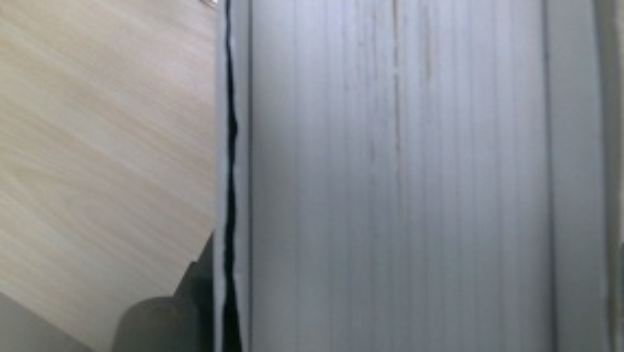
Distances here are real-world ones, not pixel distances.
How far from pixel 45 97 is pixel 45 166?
0.138 ft

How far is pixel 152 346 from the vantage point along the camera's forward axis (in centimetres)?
6.6

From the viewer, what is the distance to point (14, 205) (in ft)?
0.97

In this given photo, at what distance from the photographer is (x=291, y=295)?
0.06 meters

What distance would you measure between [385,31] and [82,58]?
280 mm

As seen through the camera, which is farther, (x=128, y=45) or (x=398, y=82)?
(x=128, y=45)

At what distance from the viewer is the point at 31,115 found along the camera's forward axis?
0.977ft

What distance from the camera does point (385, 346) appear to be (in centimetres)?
6.3

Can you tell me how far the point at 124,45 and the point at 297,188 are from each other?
0.27 metres

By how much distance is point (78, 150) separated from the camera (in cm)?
29.4

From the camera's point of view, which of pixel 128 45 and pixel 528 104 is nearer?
pixel 528 104

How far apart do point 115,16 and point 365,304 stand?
0.945 feet

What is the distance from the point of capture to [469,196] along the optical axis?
63 mm

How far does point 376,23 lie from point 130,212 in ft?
0.85

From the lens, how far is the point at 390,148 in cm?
6.4

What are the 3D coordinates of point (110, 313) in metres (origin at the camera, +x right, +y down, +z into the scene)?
(-0.123, 0.084, 0.289)

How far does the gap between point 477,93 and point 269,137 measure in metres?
0.03

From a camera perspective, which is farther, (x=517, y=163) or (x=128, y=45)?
(x=128, y=45)

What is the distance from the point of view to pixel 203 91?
0.29 m

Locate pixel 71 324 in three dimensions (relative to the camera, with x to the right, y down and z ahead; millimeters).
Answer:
(-149, 92, 291)

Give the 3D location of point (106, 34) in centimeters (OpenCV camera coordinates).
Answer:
(-12.5, -8.6, 29.6)
